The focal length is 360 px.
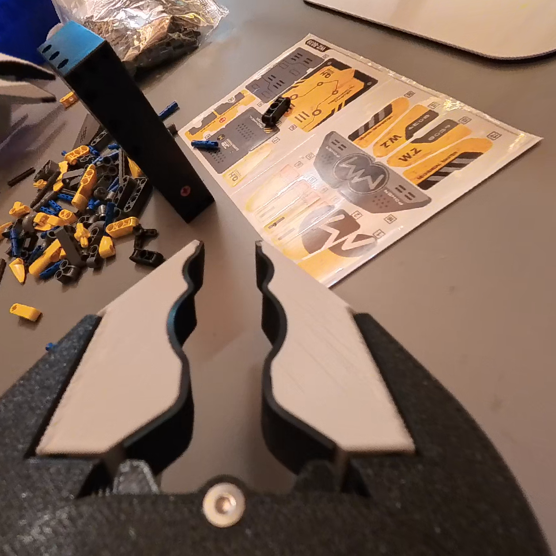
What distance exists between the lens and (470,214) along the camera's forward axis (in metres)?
0.175

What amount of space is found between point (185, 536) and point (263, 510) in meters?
0.011

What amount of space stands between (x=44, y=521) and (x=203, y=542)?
0.077 feet

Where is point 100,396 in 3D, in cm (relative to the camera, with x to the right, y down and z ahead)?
(-3.7, 2.4, 6.8)

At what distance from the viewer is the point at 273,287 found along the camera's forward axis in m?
0.107

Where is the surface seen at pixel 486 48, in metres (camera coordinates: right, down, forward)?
(0.113, -0.128, 0.217)

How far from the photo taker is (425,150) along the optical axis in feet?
0.653

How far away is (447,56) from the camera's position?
0.229m

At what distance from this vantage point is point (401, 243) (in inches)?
6.99

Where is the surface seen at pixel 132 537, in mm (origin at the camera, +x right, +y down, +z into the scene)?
(-20, 36, 46)

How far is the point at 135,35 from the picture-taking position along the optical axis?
32.2cm

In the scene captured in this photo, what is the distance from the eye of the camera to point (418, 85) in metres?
0.224

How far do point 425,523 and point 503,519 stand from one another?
0.040ft

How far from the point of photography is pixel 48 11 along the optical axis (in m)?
0.430

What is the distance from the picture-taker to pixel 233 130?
0.845 feet
